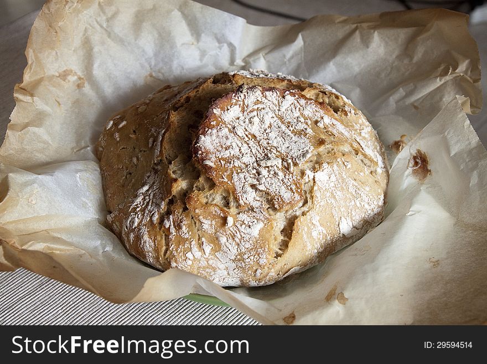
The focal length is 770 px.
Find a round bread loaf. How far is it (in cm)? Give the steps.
Location: (241, 177)
Endpoints: (103, 179), (387, 173)
Size in the image = sqrt((387 - 103)**2 + (179 - 173)**2) = 284 px
Physical size ~ 22.5 cm
Depth = focal length * physical size / size in the image = 770 * 22.5 / 284 = 61.0 cm
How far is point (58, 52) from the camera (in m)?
0.69
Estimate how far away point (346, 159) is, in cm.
62.3
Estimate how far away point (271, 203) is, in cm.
59.0
